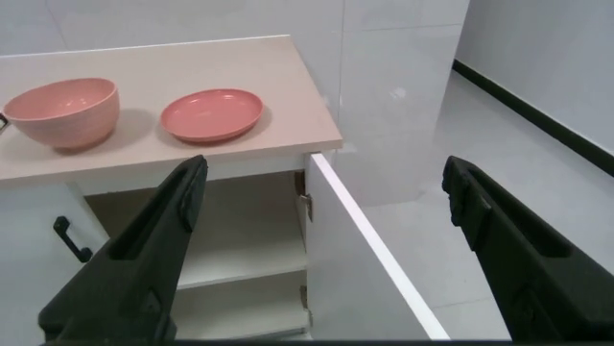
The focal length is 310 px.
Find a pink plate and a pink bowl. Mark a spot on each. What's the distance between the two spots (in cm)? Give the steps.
Pink plate: pixel (214, 114), depth ≈ 55.2 cm
Pink bowl: pixel (56, 102), depth ≈ 51.2 cm
Offset across the image ≈ 24.9 cm
Depth offset = 55.2 − 51.2 = 4.0 cm
Straight-line distance = √(offset across the image² + depth offset²) = √(24.9² + 4.0²) = 25.2 cm
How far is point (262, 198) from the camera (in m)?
0.881
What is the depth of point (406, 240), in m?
1.243
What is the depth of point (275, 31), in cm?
93.4
